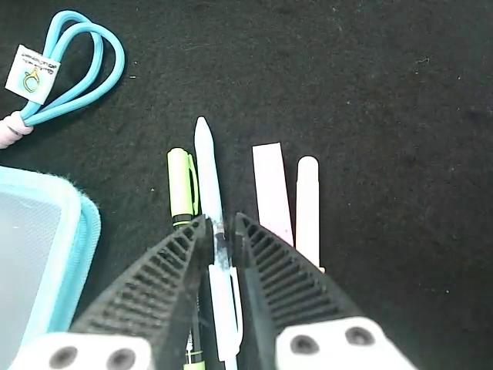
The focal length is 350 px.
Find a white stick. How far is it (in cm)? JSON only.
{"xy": [307, 204], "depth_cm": 19.5}
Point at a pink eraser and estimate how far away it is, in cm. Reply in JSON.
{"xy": [271, 189], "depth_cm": 19.6}
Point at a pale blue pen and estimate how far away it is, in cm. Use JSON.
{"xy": [209, 165], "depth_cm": 20.0}
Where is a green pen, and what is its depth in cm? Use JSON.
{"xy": [182, 186], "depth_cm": 19.9}
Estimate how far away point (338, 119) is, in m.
0.21
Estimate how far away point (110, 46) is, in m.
0.25
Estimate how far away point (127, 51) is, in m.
0.25
